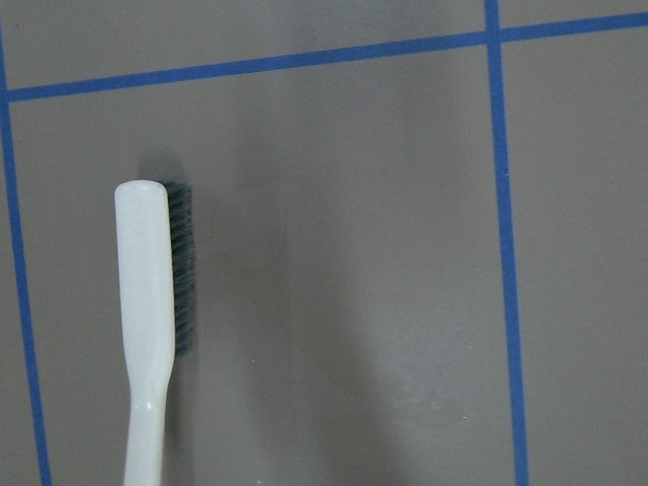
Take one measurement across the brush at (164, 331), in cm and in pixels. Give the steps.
Physical size ≈ 4.7 cm
Endpoints: (123, 333), (191, 331)
Apparent size = √((191 − 123)² + (333 − 331)²) = 68 px
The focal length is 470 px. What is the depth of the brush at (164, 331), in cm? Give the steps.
Distance from the camera = focal length × physical size / apparent size = 470 × 4.7 / 68 = 32.5 cm
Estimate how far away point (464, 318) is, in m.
0.33
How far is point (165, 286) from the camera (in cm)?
33.5
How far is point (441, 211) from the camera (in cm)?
32.5
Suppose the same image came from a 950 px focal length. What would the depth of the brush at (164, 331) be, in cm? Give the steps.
Distance from the camera = focal length × physical size / apparent size = 950 × 4.7 / 68 = 65.7 cm
